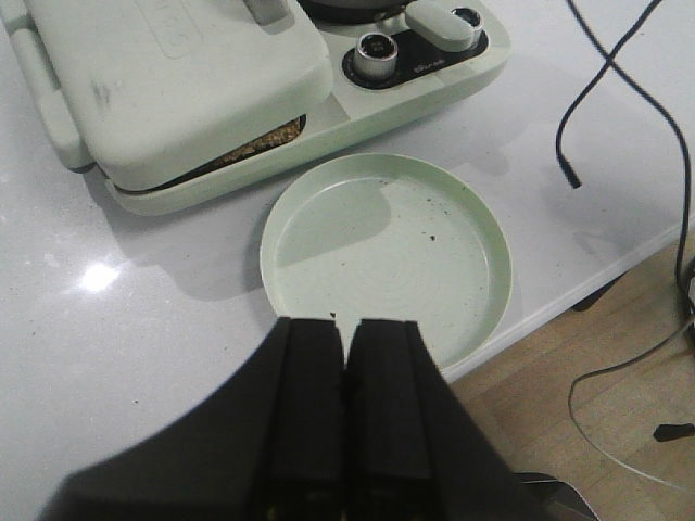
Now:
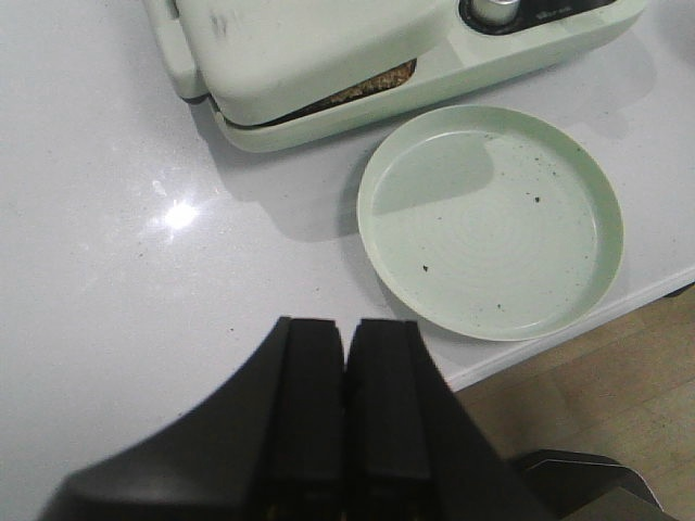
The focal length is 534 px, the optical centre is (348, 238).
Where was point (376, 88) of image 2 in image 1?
[268, 145]
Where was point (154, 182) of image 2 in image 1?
[46, 255]
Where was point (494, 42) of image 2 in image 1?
[377, 96]
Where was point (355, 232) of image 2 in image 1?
[260, 287]
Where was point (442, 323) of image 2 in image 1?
hidden
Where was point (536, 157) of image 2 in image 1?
[429, 198]
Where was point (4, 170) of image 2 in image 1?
out of view
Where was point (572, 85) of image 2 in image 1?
[455, 128]
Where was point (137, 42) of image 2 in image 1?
[23, 112]
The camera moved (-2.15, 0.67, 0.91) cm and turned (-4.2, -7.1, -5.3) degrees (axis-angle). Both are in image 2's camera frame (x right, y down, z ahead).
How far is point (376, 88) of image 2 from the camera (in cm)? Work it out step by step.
In image 1: (268, 145)
Lens distortion: small
Corrected for the turn = (268, 145) rotated by (4.2, 7.1, 5.3) degrees = (345, 101)
Shift in x = 345 - 376 = -31 px
Pixels from centre = 345 - 348 = -3 px
Depth = (focal length × move right - pixels from centre × move ahead) / shift = (534 × (-2.15) - (-3) × 0.91) / (-31) = (-1148.1 - (-2.73)) / (-31) = -1145.37 / (-31) = 36.9 cm
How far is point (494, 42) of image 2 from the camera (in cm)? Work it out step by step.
In image 1: (377, 96)
Lens distortion: small
Corrected for the turn = (377, 96) rotated by (4.2, 7.1, 5.3) degrees = (461, 57)
Shift in x = 461 - 494 = -33 px
Pixels from centre = 461 - 348 = 113 px
Depth = (focal length × move right - pixels from centre × move ahead) / shift = (534 × (-2.15) - 113 × 0.91) / (-33) = (-1148.1 - 102.83) / (-33) = -1250.93 / (-33) = 37.9 cm
